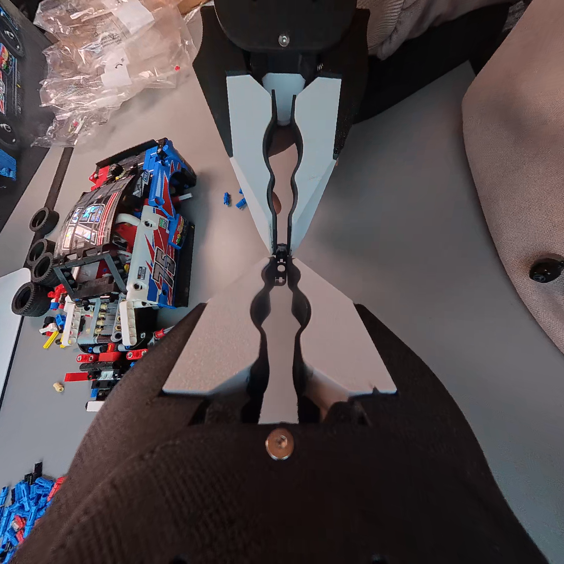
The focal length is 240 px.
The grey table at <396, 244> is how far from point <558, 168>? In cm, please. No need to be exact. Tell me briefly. Measured in 3D, the distance from point <558, 168> to the grey table at <396, 244> is 9 centimetres.
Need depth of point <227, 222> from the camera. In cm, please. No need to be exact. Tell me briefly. The estimated depth of point <227, 222> from the camera is 25 centimetres.
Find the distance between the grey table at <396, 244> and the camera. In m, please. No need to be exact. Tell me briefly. In this image, the depth of the grey table at <396, 244> is roughly 0.19 metres.
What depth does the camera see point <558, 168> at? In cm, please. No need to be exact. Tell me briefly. Along the camera's viewing axis, point <558, 168> is 13 centimetres out.
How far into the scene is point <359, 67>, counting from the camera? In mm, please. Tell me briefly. The z-distance from the camera to point <359, 67> is 130 millimetres.
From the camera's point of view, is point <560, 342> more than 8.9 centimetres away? Yes
